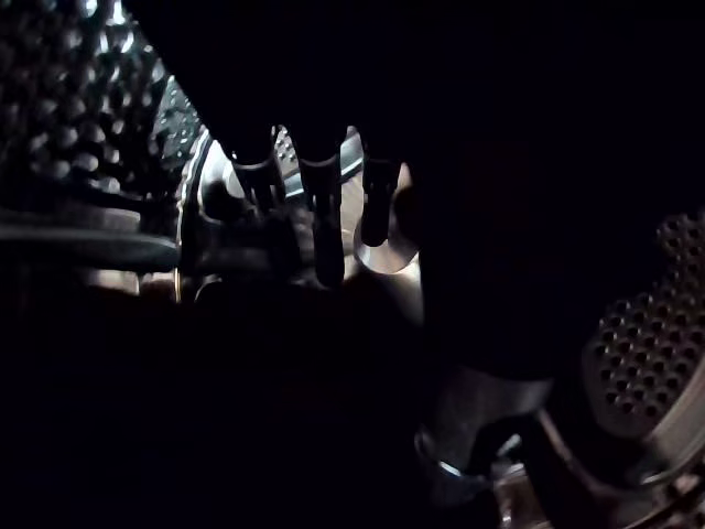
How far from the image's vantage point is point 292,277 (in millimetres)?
144

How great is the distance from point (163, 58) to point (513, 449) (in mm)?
137

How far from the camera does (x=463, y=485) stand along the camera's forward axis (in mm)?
111

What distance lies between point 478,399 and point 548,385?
0.053 ft

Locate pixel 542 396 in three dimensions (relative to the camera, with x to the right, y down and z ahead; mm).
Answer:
(43, 28, 79)

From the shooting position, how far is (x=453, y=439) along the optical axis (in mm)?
98

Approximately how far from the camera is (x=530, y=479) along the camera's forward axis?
0.116m

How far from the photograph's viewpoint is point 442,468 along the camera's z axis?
110 millimetres

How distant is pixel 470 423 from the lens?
90 mm

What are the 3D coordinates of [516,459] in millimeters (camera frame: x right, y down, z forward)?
(52, 62, 113)

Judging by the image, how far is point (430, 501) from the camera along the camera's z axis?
4.35 inches

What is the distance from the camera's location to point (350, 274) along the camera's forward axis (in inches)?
5.51

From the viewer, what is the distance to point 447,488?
111 millimetres

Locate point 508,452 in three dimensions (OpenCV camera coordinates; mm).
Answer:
(48, 58, 110)
